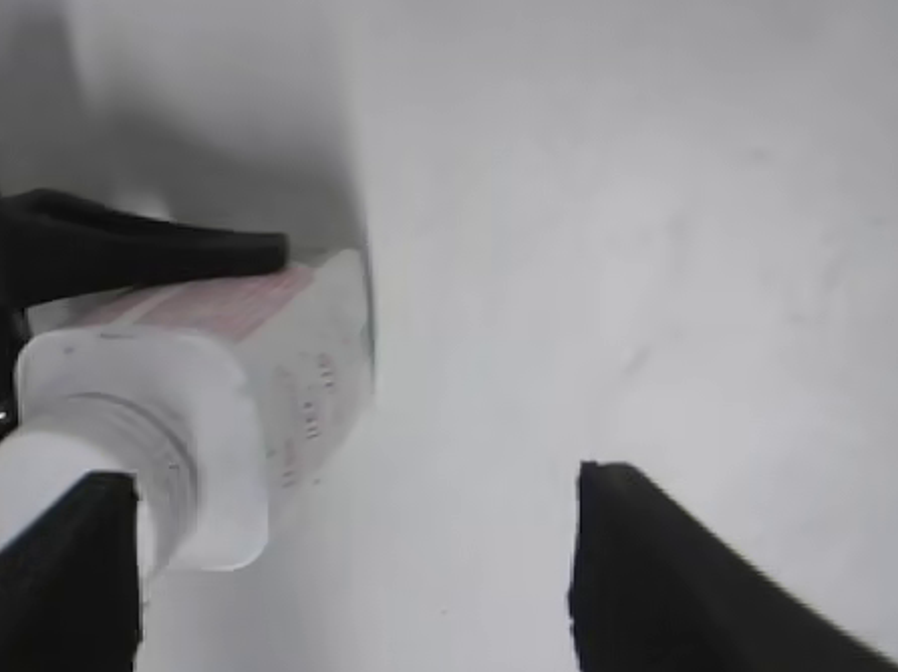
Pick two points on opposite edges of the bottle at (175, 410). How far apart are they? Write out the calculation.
Physical span ≈ 6.5 cm
Opposite edges: (152, 290), (206, 569)
Apparent span = √((206 - 152)² + (569 - 290)²) = 284 px
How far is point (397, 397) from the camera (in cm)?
29.9
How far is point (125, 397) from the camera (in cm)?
20.0
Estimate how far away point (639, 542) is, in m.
0.097
